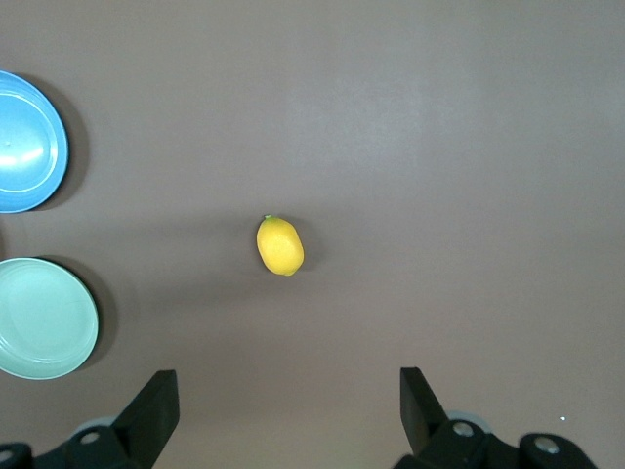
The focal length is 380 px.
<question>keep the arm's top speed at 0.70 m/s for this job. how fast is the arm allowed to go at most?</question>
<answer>the arm can go up to 0.70 m/s.</answer>
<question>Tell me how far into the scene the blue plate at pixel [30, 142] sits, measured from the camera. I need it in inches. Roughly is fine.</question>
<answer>21 in</answer>
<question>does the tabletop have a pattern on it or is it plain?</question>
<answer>plain grey-brown, no pattern</answer>
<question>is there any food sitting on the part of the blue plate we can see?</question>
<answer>no, the part in view is empty.</answer>
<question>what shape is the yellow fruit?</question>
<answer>it's a rounded oval that narrows toward the end with the stem.</answer>
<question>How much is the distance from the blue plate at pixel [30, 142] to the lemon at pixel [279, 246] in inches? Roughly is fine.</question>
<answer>16 in</answer>
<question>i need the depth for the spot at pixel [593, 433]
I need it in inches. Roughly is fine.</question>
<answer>25 in</answer>
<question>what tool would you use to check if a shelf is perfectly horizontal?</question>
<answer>a spirit level</answer>
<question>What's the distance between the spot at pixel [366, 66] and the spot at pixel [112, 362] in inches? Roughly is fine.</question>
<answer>24 in</answer>
